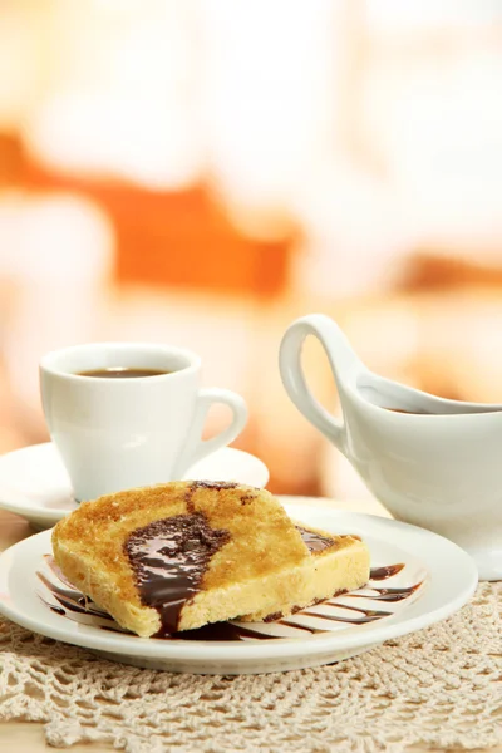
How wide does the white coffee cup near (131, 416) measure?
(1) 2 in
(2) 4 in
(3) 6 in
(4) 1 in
(2)
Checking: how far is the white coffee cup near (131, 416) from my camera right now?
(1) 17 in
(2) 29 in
(2)
